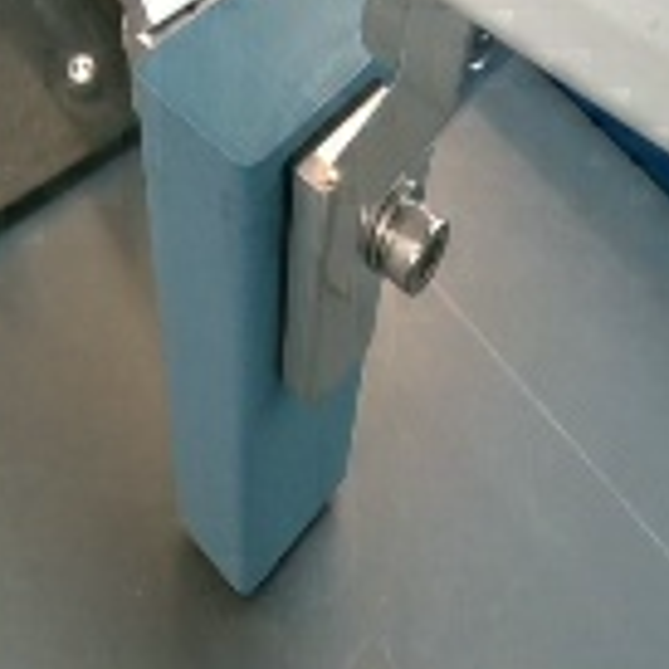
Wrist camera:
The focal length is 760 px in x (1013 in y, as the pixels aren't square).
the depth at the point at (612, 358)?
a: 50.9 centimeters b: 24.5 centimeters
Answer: b
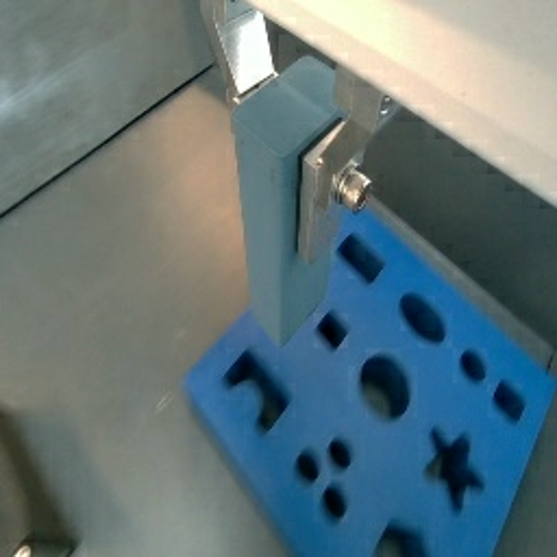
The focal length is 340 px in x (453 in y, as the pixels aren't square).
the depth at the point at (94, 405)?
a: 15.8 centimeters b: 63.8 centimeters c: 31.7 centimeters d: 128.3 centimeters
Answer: c
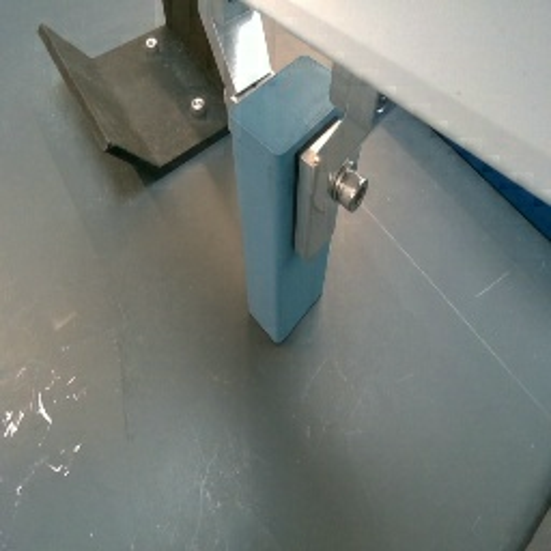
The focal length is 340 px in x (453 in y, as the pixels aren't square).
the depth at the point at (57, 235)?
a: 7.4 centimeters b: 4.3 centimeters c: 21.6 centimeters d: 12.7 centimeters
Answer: c
